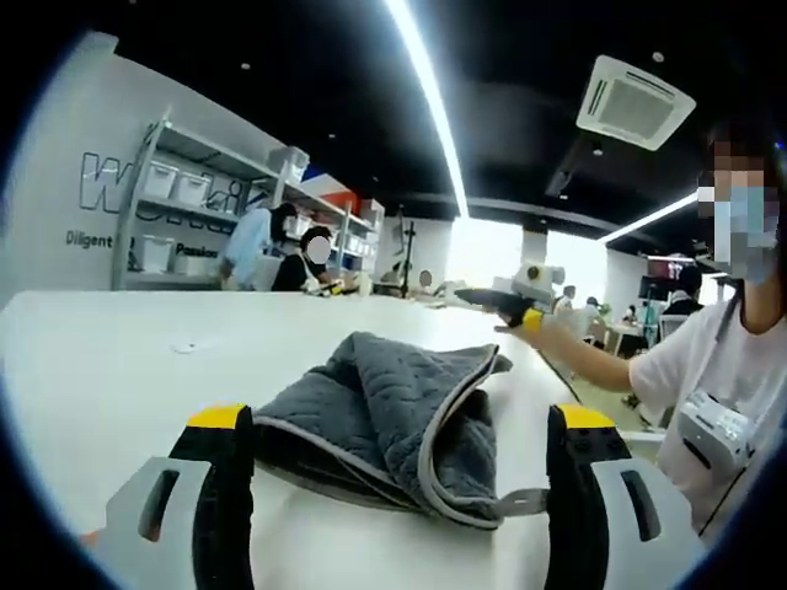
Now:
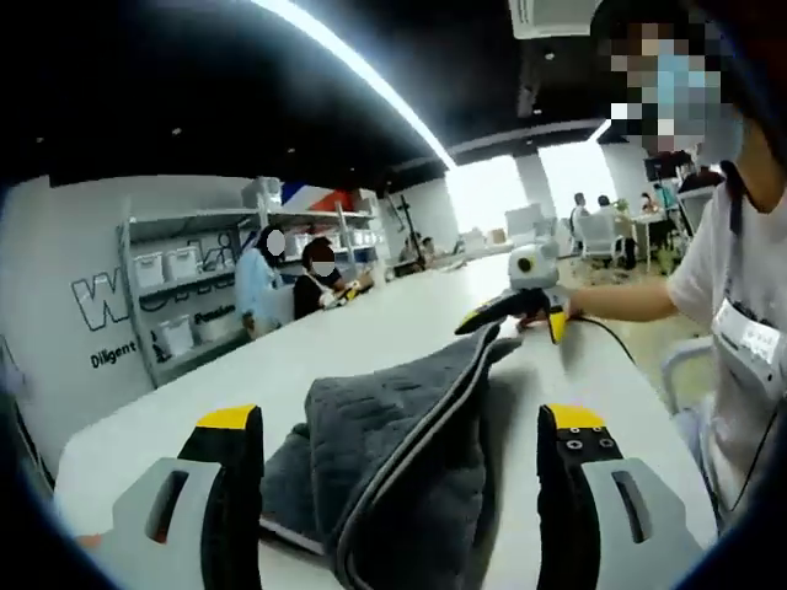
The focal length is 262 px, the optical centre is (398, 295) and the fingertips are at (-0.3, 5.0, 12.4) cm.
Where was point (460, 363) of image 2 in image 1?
[476, 358]
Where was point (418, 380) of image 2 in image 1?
[443, 360]
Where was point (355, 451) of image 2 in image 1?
[412, 386]
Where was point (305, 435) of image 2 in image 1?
[328, 375]
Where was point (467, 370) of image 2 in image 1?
[486, 362]
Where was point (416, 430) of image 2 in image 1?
[467, 380]
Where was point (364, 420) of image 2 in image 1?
[414, 369]
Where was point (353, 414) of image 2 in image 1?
[406, 361]
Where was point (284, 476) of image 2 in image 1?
[323, 398]
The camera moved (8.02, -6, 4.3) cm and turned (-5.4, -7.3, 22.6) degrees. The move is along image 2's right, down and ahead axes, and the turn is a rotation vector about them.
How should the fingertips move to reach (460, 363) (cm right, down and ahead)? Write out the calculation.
Match in image 1: (476, 358)
Lens distortion: small
Without the rotation = (476, 358) rotated by (5.4, 7.3, -22.6) degrees = (526, 293)
Shift in y = 293 − 363 = -70 px
Pixels from centre = 293 − 295 = -2 px
Depth = (focal length × move down − pixels from centre × move ahead) ÷ shift = (262 × (-6) − (-2) × 4.3) ÷ (-70) = (-1572 − (-8.6)) ÷ (-70) = -1563.4 ÷ (-70) = 22.3 cm
Right of the camera ≈ 5.5 cm
Down from the camera ≈ 6.1 cm
Offset = (right, down, depth) − fingertips = (5.5, 6.1, 22.3) − (-0.3, 5.0, 12.4) = (5.8, 1.1, 9.9) cm
Is that point where the fingertips would close? no
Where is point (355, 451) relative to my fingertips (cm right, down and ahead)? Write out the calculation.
Match in image 1: (412, 386)
Lens distortion: too large to triangulate
Depth ≈ 13.7 cm
Right of the camera ≈ -2.6 cm
Down from the camera ≈ 9.5 cm
Offset = (right, down, depth) − fingertips = (-2.6, 9.5, 13.7) − (-0.3, 5.0, 12.4) = (-2.3, 4.5, 1.3) cm
Is that point where the fingertips would close? no
